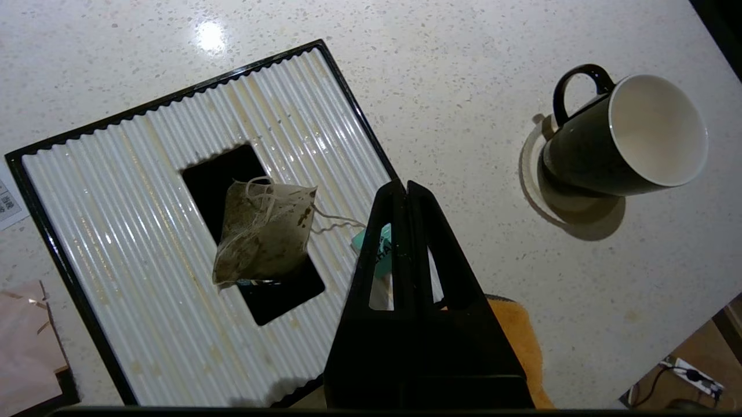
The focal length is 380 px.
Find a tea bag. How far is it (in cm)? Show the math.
Location: (264, 231)
Opposite edges: (257, 281), (274, 182)
Size in pixels = sqrt((274 - 257)**2 + (281 - 182)**2) = 100 px
Actual size ~ 3.9 cm
Distance = focal length * actual size / size in pixels = 380 * 3.9 / 100 = 14.8 cm
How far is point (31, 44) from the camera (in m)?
0.287
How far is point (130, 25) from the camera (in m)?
0.303
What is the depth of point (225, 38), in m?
0.316
